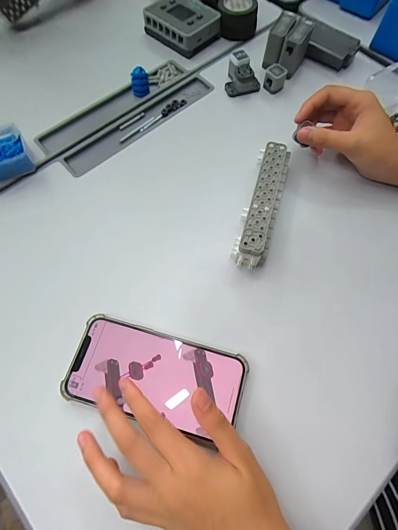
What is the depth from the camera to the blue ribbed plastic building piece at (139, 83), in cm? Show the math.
Edges: (138, 65), (141, 97)
Physical span across the view: about 4.6 cm
Span in the image = sqrt((141 - 138)^2 + (97 - 65)^2) = 32 px
Focal length: about 290 px
Depth = focal length * physical span / span in the image = 290 * 4.6 / 32 = 41.7 cm
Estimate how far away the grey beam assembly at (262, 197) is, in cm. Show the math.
Edges: (277, 142), (245, 267)
Physical span across the view: about 14.9 cm
Span in the image = sqrt((277 - 245)^2 + (267 - 142)^2) = 129 px
Depth = focal length * physical span / span in the image = 290 * 14.9 / 129 = 33.5 cm
